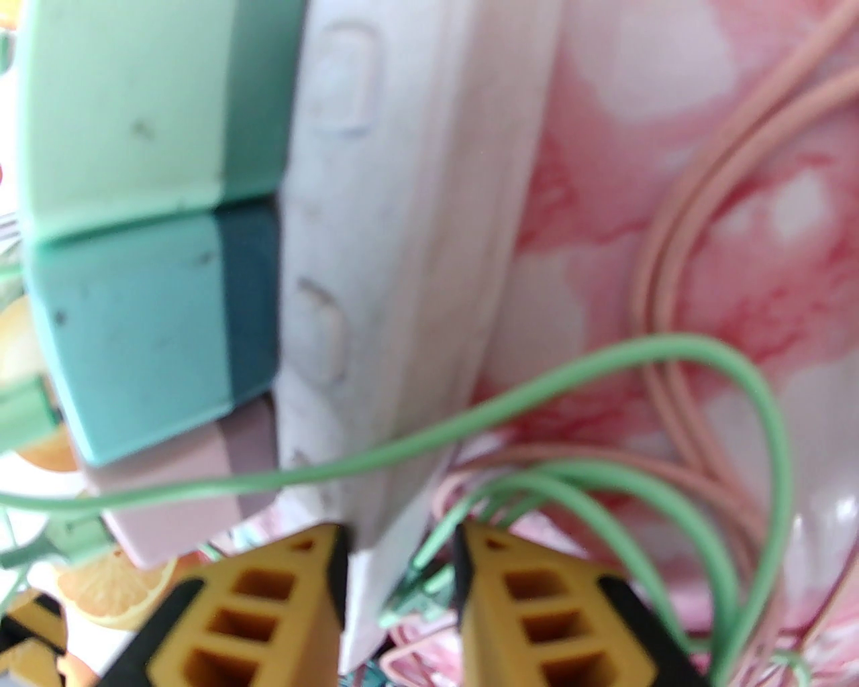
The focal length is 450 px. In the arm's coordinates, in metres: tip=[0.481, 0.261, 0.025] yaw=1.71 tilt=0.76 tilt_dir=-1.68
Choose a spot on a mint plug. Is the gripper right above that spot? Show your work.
Mint plug: at (135, 120)
Going straight down, the gripper lands at: (461, 510)
Error right in the image ≈ -0.012 m
Error up in the image ≈ 0.086 m
Image right, in the arm's axes = (cos(yaw), sin(yaw)) = (cos(1.71), sin(1.71)) = (-0.139, 0.990)
Image up, in the arm's axes = (-sin(yaw), cos(yaw)) = (-0.990, -0.139)
Move = error right × image right + error up × image up = -0.012 × (-0.139, 0.990) + 0.086 × (-0.990, -0.139) = (-0.083, -0.024) m
Goal = tip + move = (0.481, 0.261) + (-0.083, -0.024) = (0.398, 0.237) m
Length of the move = √((-0.083)² + (-0.024)²) = 0.086 m
Lined up (within 0.02 m)? 0.086 ≥ 0.02, so no
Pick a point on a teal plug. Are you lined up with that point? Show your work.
Teal plug: at (148, 335)
Going straight down, the gripper lands at: (461, 510)
Error right in the image ≈ -0.018 m
Error up in the image ≈ 0.055 m
Image right, in the arm's axes = (cos(yaw), sin(yaw)) = (cos(1.71), sin(1.71)) = (-0.139, 0.990)
Image up, in the arm's axes = (-sin(yaw), cos(yaw)) = (-0.990, -0.139)
Move = error right × image right + error up × image up = -0.018 × (-0.139, 0.990) + 0.055 × (-0.990, -0.139) = (-0.052, -0.025) m
Goal = tip + move = (0.481, 0.261) + (-0.052, -0.025) = (0.429, 0.236) m
Length of the move = √((-0.052)² + (-0.025)²) = 0.058 m
Lined up (within 0.02 m)? 0.058 ≥ 0.02, so no
